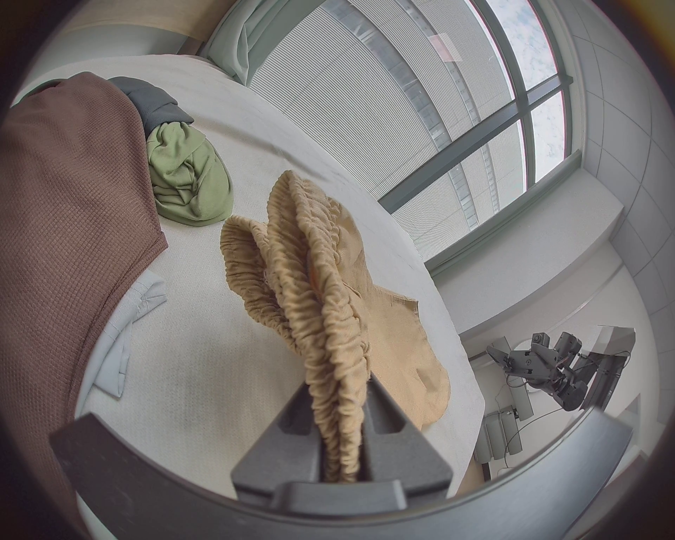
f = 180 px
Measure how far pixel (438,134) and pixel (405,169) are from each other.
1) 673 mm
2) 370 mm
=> 2)
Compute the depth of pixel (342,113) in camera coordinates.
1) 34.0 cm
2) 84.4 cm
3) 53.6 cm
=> 2)
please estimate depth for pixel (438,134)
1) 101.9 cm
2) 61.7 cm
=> 1)
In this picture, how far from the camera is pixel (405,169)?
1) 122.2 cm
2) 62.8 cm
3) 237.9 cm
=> 1)
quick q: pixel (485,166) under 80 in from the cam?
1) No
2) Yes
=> 2)
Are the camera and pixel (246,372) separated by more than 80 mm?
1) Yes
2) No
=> 1)
